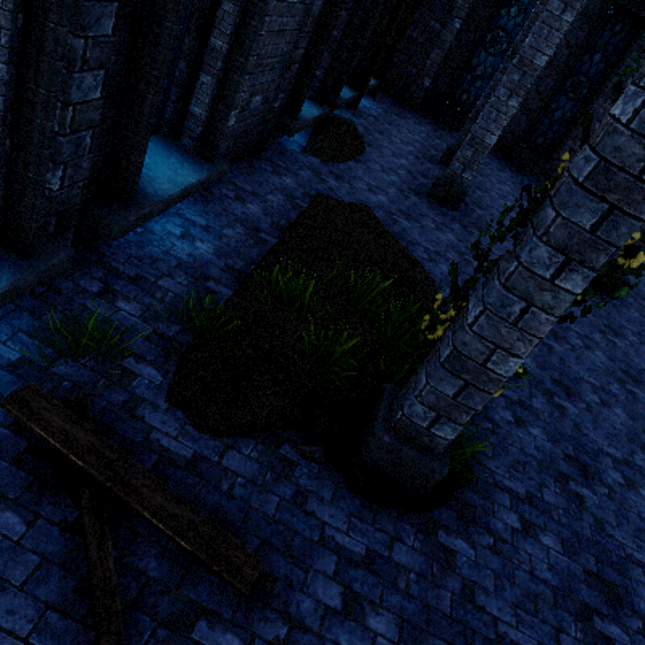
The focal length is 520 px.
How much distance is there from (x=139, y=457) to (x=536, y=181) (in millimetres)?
16951

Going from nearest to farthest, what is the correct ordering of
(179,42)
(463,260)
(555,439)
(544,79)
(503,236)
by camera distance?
(503,236)
(179,42)
(555,439)
(463,260)
(544,79)

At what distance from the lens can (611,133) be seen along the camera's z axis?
2.87 meters

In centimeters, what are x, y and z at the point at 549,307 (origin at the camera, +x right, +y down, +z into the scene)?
(153, -11, 341)

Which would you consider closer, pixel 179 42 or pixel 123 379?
pixel 123 379

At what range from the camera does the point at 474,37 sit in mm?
15977

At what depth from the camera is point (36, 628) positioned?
2873 millimetres

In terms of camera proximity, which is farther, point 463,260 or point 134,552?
point 463,260

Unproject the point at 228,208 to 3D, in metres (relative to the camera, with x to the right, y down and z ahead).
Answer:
(-1.27, -1.57, 6.99)

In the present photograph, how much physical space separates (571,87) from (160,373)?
17233 mm

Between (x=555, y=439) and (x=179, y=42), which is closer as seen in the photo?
(x=179, y=42)

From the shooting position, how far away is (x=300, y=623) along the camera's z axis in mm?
3439

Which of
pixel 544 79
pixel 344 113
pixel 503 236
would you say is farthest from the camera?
pixel 544 79

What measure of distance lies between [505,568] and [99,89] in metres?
5.07

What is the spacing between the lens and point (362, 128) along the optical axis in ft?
42.3

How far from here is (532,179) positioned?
17144 millimetres

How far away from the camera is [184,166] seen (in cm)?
598

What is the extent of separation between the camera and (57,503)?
336 cm

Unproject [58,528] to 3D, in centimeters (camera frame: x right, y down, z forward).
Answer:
(-159, 123, 327)

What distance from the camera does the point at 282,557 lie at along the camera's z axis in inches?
146

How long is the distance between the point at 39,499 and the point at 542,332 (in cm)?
344

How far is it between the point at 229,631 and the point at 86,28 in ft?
13.0

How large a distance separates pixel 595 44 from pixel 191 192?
51.5 ft
